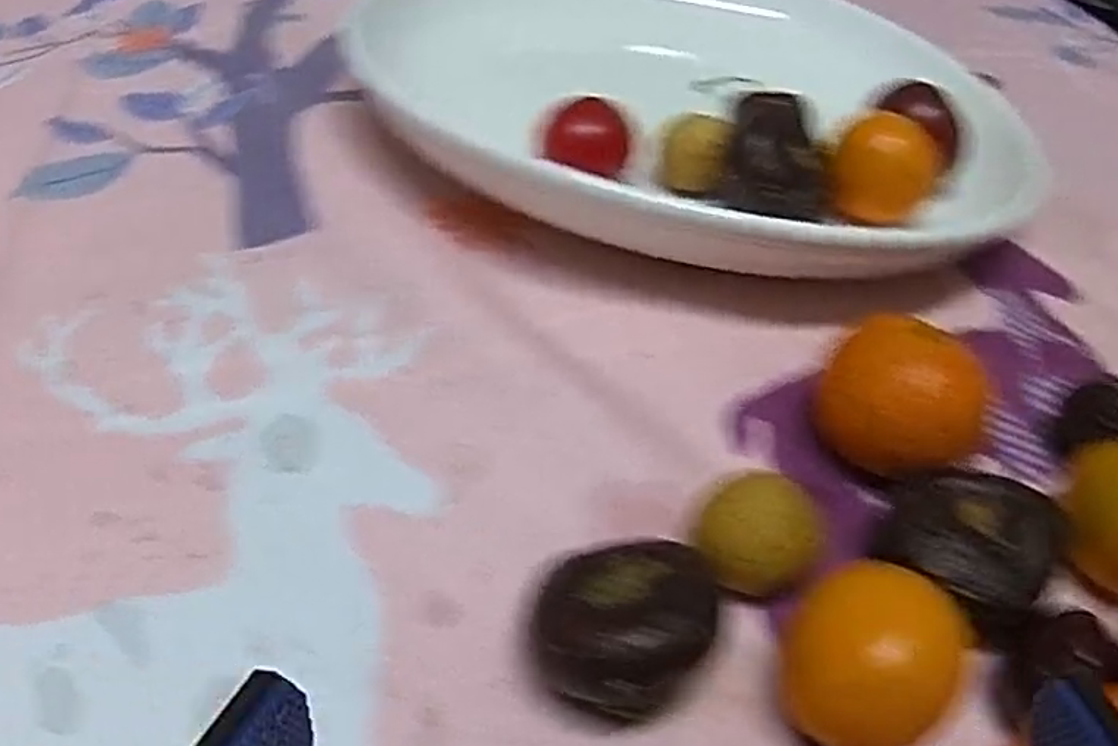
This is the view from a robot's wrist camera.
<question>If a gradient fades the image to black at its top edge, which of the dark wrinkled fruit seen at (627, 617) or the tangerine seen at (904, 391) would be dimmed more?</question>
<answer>the tangerine</answer>
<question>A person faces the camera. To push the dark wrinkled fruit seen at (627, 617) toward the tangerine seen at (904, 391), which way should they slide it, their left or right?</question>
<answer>left</answer>
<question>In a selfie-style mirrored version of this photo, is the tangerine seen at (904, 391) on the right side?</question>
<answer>no</answer>
